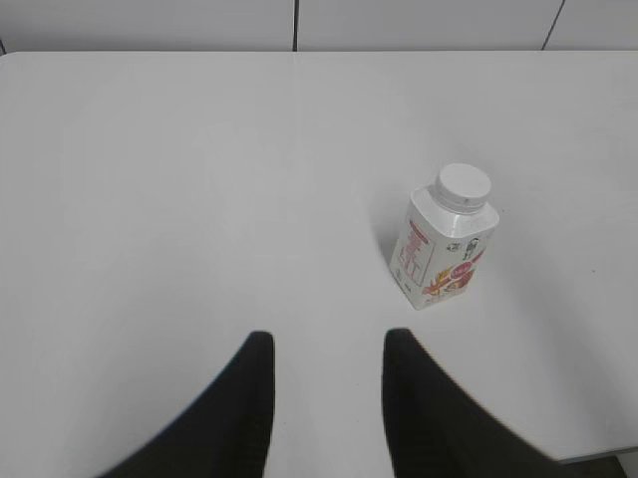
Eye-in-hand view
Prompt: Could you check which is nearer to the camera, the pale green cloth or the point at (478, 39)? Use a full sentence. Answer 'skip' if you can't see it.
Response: skip

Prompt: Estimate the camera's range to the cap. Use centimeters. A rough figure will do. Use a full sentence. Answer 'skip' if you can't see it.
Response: Relative to the camera, the cap sits at a depth of 35 cm.

